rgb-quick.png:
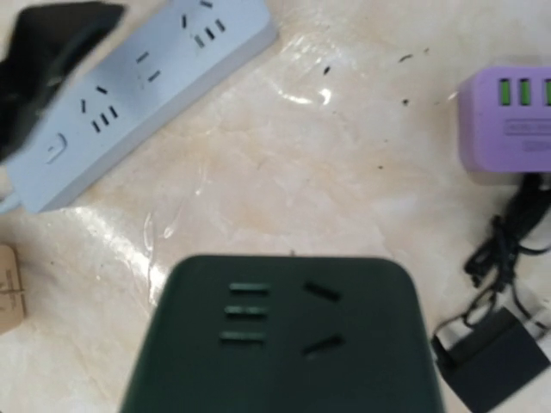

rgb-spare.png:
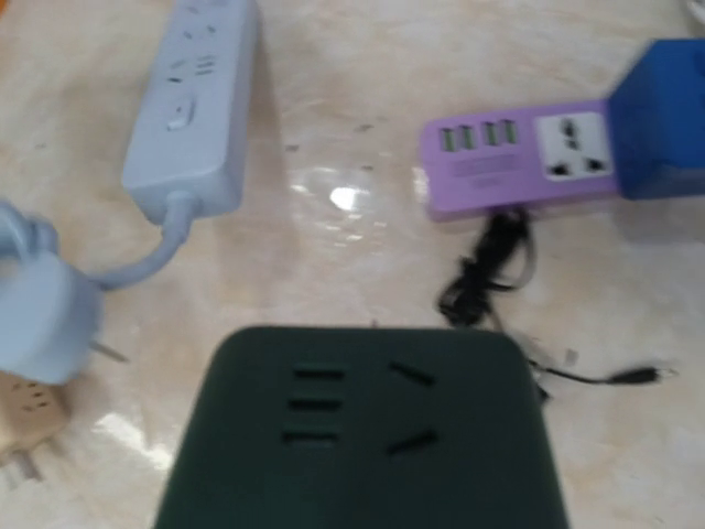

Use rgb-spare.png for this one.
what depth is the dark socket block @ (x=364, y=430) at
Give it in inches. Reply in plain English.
The image puts the dark socket block @ (x=364, y=430) at a depth of 3in.

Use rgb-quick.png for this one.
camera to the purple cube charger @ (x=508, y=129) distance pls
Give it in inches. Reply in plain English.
From the lens, the purple cube charger @ (x=508, y=129) is about 7in away.

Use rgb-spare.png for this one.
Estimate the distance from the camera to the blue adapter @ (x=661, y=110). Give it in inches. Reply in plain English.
From where the picture was taken, the blue adapter @ (x=661, y=110) is about 8in away.

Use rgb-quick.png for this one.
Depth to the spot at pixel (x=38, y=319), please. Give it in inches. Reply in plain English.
In camera coordinates, the spot at pixel (x=38, y=319) has a depth of 11in.

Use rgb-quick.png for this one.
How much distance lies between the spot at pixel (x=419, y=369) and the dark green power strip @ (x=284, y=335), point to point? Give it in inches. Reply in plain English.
Taking depth into account, the spot at pixel (x=419, y=369) and the dark green power strip @ (x=284, y=335) are 1in apart.

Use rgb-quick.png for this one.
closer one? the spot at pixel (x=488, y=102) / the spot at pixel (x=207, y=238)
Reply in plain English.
Between the spot at pixel (x=488, y=102) and the spot at pixel (x=207, y=238), the lens is nearest to the spot at pixel (x=488, y=102).

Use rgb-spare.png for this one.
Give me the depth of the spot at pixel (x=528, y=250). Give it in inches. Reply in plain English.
The camera sees the spot at pixel (x=528, y=250) at a depth of 12in.

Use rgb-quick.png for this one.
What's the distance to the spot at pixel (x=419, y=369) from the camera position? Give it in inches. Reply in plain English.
The distance from the camera to the spot at pixel (x=419, y=369) is 3in.

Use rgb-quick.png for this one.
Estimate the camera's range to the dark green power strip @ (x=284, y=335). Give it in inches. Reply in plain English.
The distance from the camera to the dark green power strip @ (x=284, y=335) is 3in.

